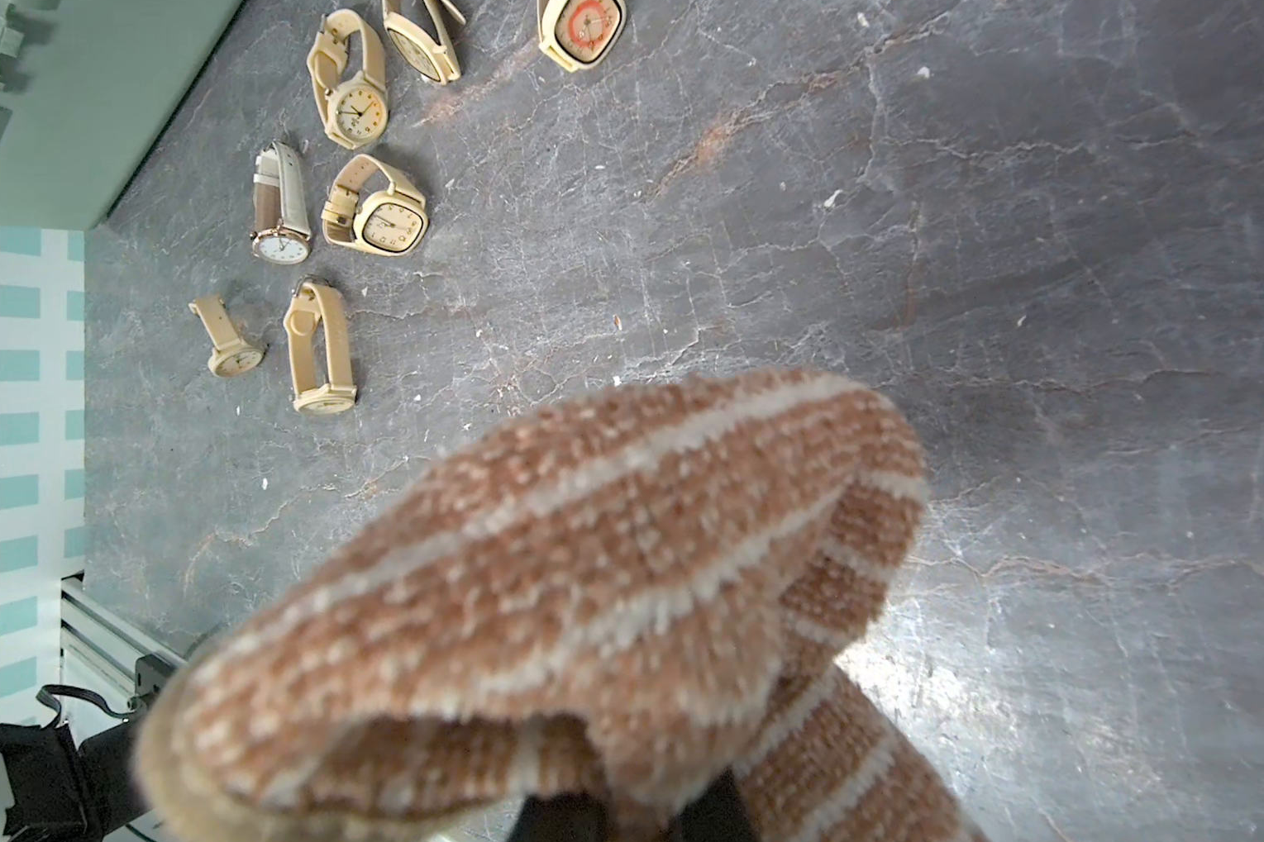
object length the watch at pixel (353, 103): 8 centimeters
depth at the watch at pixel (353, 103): 32 centimeters
